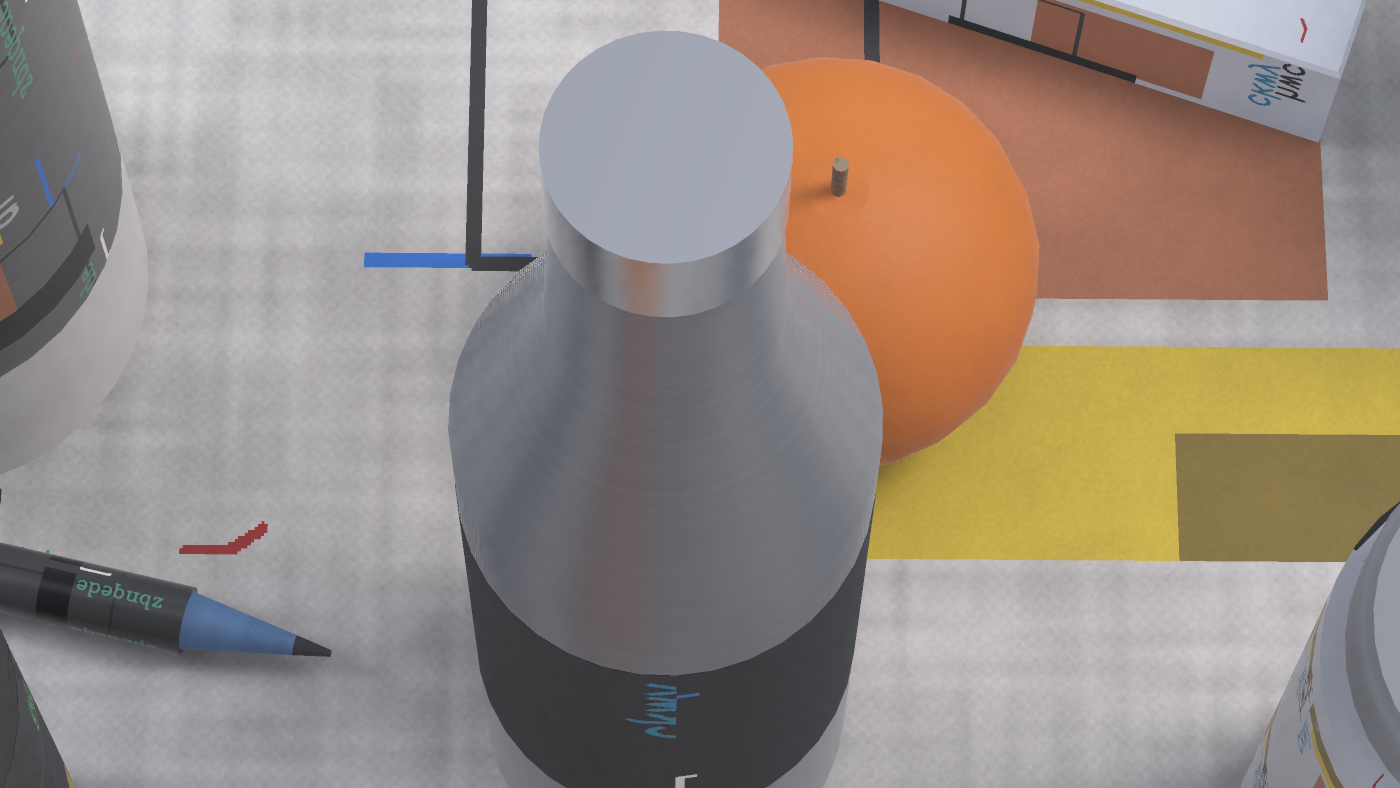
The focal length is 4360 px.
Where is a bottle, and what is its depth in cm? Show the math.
Location: (665, 447)
Endpoints: (449, 409), (882, 409)
Size in the image = 882 − 449 = 433 px
True size ≈ 5.9 cm
Distance from the camera = focal length × true size ÷ size in the image = 4360 × 5.9 ÷ 433 = 59.4 cm
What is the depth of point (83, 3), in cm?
77.4
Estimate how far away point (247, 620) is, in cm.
72.5
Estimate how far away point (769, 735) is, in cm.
65.6
